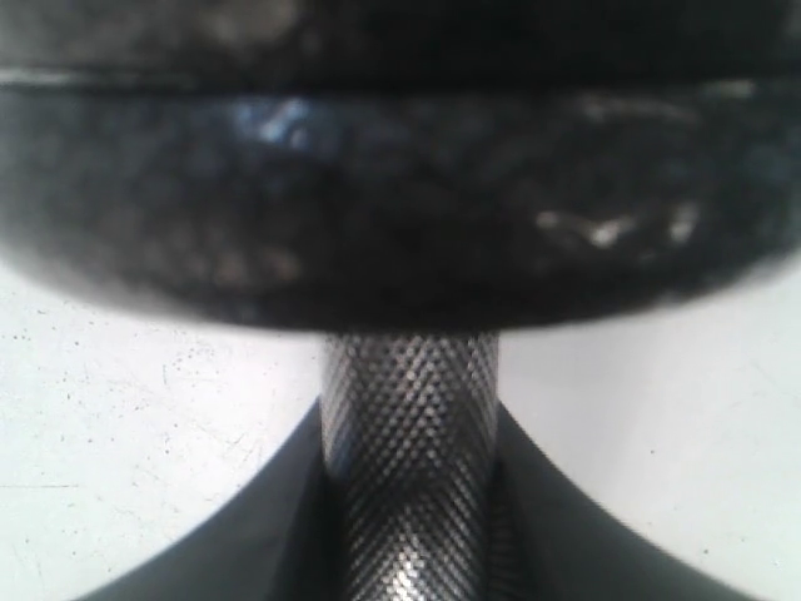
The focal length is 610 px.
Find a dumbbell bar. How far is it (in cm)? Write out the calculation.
Pixel: (409, 420)
Edges: (326, 467), (491, 467)
Apparent size = 491 - 326 = 165 px
Real size ≈ 2.3 cm
Distance from the camera = focal length * real size / apparent size = 610 * 2.3 / 165 = 8.5 cm
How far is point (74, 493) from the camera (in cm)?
17.2
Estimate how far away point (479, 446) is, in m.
0.085
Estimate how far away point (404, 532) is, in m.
0.080
